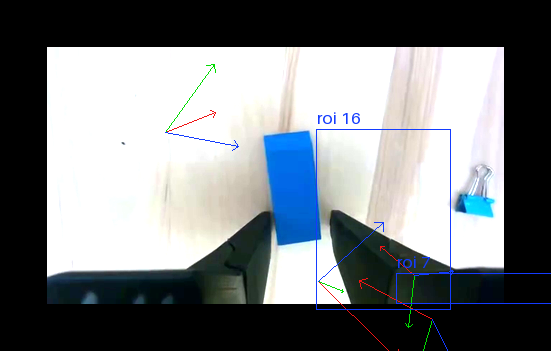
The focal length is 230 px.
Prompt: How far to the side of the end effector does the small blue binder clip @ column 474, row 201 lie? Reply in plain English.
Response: My estimate is 84 millimeters right.

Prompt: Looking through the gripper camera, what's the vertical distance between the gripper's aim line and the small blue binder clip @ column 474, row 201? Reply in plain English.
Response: Estimate: 7 millimeters up.

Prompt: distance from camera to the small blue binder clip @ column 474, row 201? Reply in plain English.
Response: Roughly 109 millimeters from the viewpoint.

